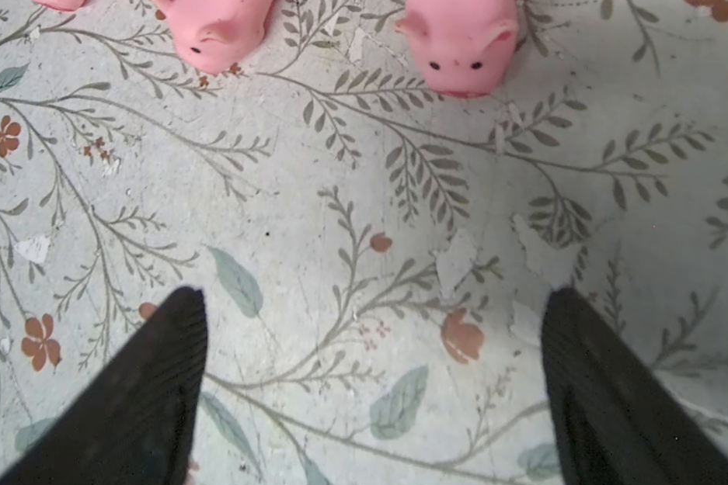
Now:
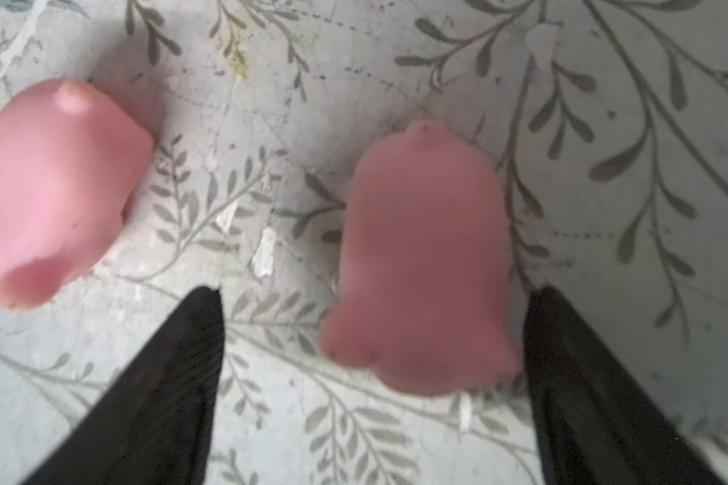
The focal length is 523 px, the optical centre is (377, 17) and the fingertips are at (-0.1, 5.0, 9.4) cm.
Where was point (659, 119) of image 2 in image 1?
out of view
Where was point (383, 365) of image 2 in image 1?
[437, 69]
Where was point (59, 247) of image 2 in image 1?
[232, 15]
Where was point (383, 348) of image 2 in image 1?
[437, 57]
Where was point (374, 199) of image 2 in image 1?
out of view
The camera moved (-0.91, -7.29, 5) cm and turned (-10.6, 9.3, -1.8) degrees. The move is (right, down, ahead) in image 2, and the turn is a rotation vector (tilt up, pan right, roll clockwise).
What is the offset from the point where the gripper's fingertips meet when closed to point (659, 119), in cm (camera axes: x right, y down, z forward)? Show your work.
In image 1: out of view, so can't triangulate
Estimated depth ≈ 10.5 cm
Right of the camera ≈ 5.7 cm
Down from the camera ≈ 1.9 cm
From the fingertips = (right, down, depth) - fingertips = (5.7, 1.9, 10.5) - (-0.1, 5.0, 9.4) = (5.8, -3.1, 1.1) cm
Between the fingers? no
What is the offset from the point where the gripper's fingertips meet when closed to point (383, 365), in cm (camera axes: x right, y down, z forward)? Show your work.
In image 1: (437, 69)
Lens distortion: small
Corrected for the turn = (437, 69) rotated by (10.6, -9.3, 1.8) degrees = (351, -28)
Shift in y = -28 - 365 = -393 px
Pixels from centre = -28 - 17 = -45 px
Depth = (focal length × move down - pixels from centre × move ahead) / shift = (523 × (-7.29) - (-45) × 5) / (-393) = (-3812.67 - (-225)) / (-393) = -3587.67 / (-393) = 9.1 cm
Right of the camera ≈ 0.1 cm
Down from the camera ≈ 5.7 cm
From the fingertips = (right, down, depth) - fingertips = (0.1, 5.7, 9.1) - (-0.1, 5.0, 9.4) = (0.2, 0.7, -0.3) cm
Between the fingers? yes
